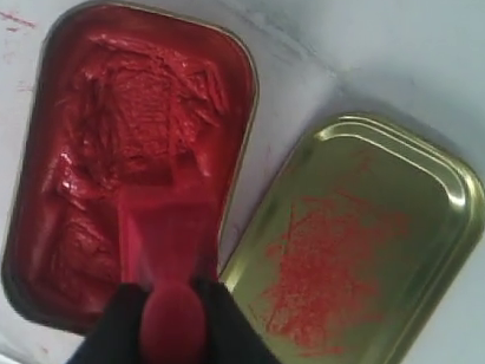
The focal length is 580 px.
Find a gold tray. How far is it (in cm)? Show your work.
Position in the image: (356, 241)
Edge pixels: (263, 200), (433, 309)
Size in the image = sqrt((433 - 263)**2 + (309 - 200)**2) = 202 px
Real size ~ 8.4 cm
Distance = focal length * real size / size in the image = 580 * 8.4 / 202 = 24.1 cm
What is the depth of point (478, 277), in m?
0.249
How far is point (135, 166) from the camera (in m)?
0.235
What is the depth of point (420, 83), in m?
0.236
